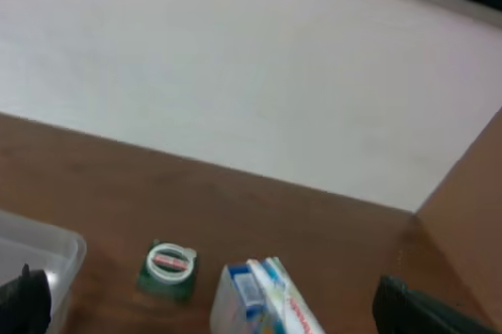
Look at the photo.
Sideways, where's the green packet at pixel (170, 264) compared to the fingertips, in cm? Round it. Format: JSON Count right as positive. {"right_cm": -5}
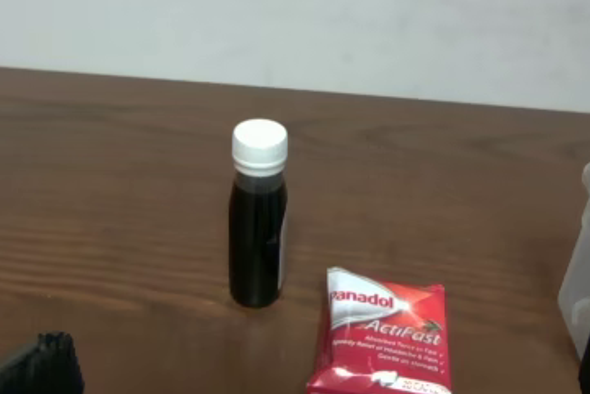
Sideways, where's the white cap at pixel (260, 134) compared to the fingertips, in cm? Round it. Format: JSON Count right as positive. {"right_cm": -3}
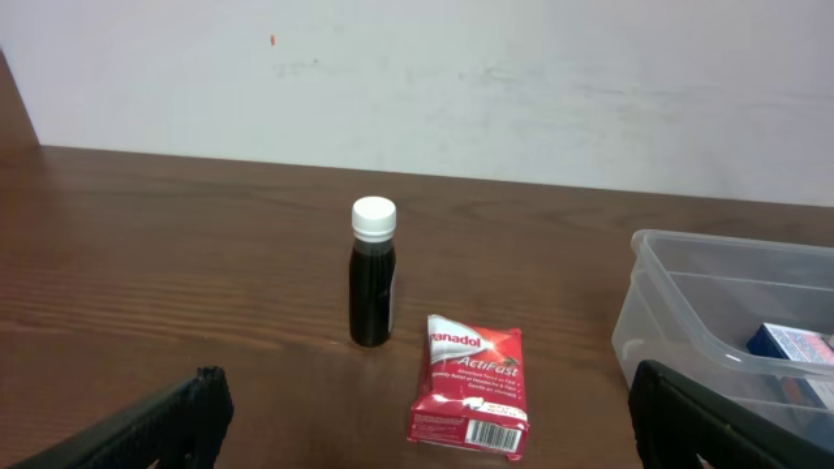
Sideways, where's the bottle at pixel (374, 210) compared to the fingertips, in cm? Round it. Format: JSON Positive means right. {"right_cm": -3}
